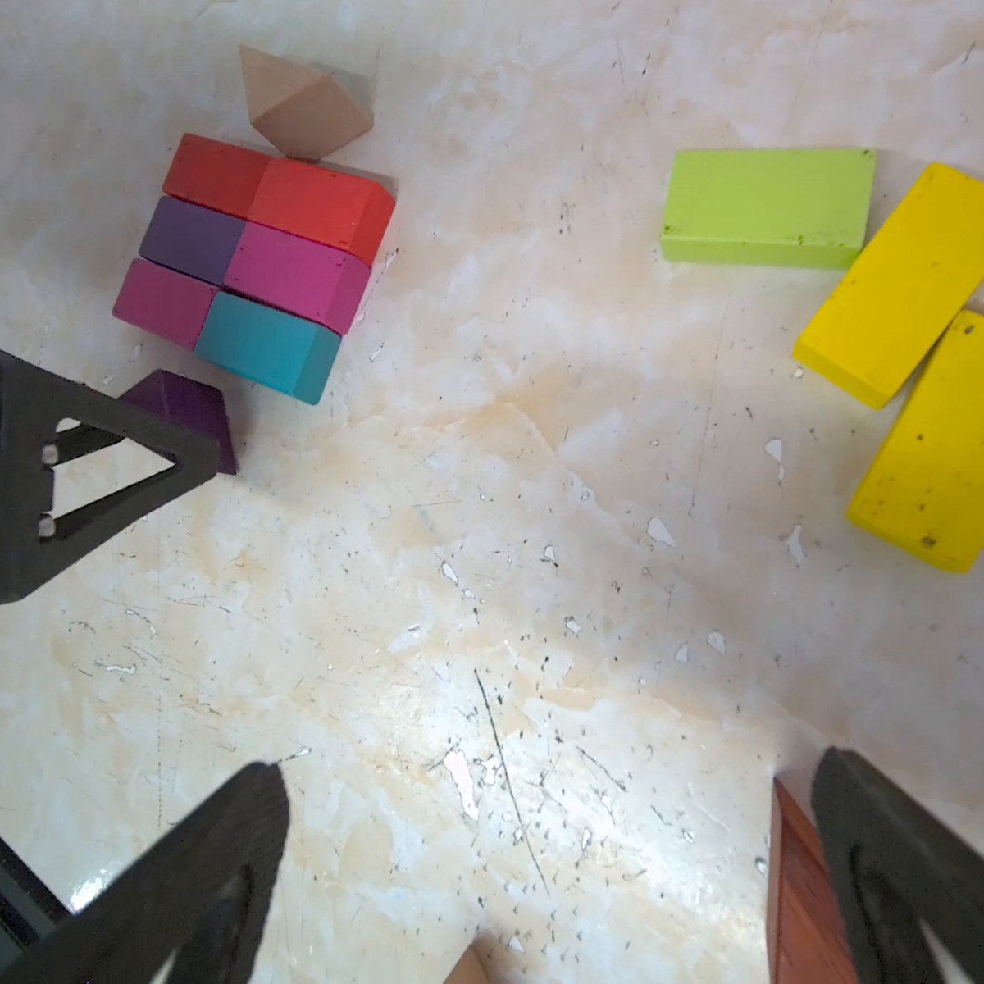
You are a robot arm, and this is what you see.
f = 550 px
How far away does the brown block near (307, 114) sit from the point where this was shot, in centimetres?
23 cm
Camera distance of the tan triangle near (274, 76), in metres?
0.23 m
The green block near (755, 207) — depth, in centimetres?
17 cm
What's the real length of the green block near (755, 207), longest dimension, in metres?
0.06 m
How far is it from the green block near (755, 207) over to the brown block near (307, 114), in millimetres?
189 mm
